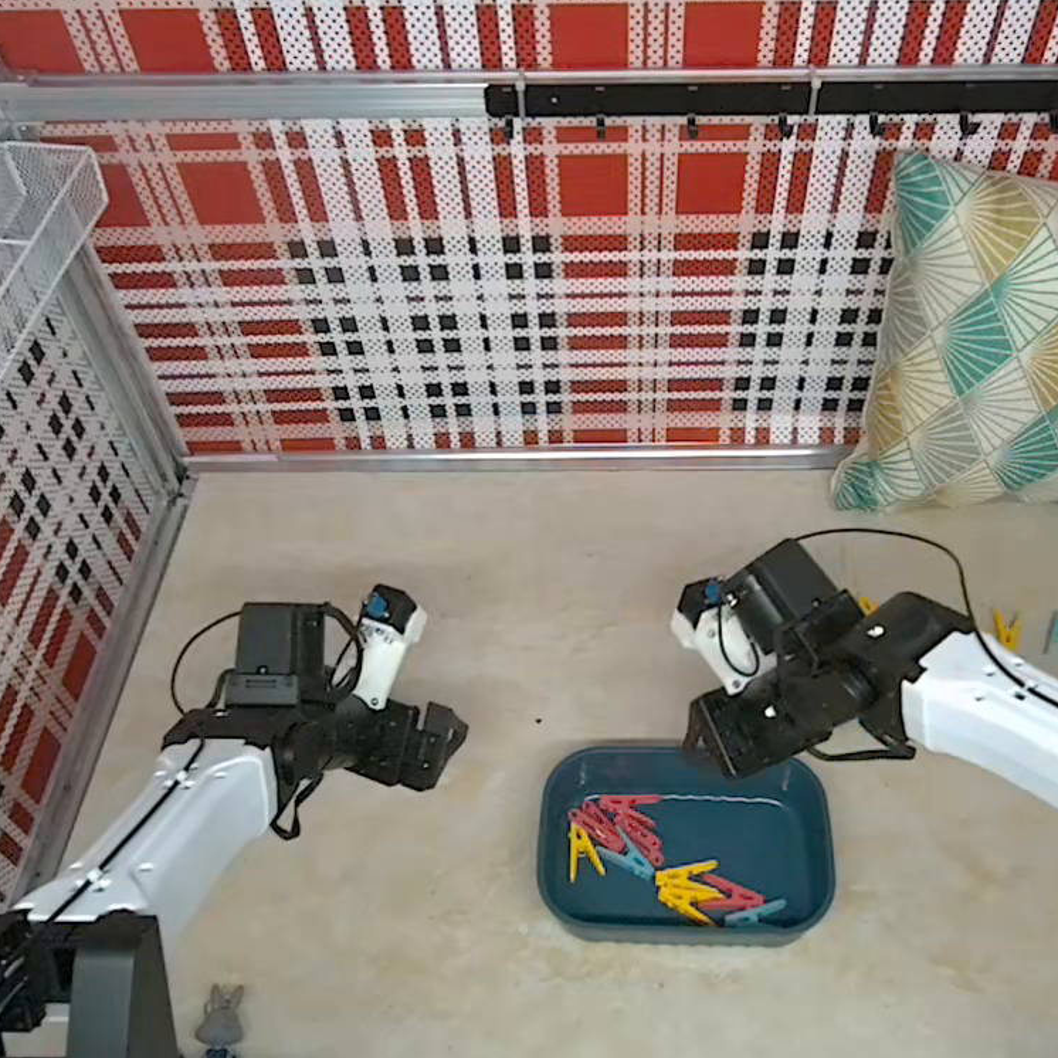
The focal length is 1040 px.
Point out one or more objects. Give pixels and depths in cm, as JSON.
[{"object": "yellow clothespin in tray", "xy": [681, 888], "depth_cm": 89.7}, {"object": "grey rabbit figurine", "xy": [220, 1026], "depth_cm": 81.4}, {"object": "patterned green yellow pillow", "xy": [1048, 351], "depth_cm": 96.5}, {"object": "pink clothespin in tray", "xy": [614, 820], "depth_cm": 93.6}]
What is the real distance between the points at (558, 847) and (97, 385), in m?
0.72
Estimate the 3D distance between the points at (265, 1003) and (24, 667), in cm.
40.7
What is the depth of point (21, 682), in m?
0.99
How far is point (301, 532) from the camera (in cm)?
117.1
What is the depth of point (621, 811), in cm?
94.1
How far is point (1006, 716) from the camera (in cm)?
55.1
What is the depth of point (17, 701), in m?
0.98
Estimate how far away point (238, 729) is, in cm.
64.3
